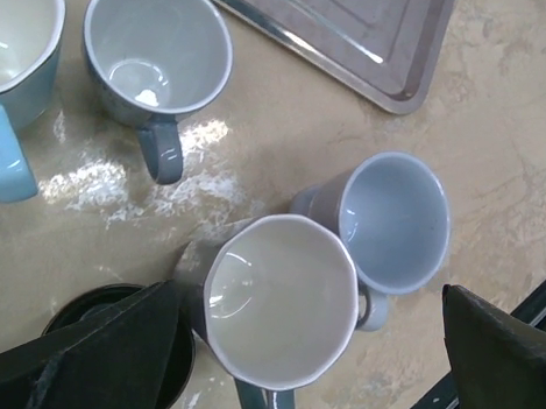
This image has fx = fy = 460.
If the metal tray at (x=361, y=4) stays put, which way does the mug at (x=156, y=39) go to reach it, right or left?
right
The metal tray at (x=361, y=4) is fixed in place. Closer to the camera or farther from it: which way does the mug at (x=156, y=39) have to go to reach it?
farther
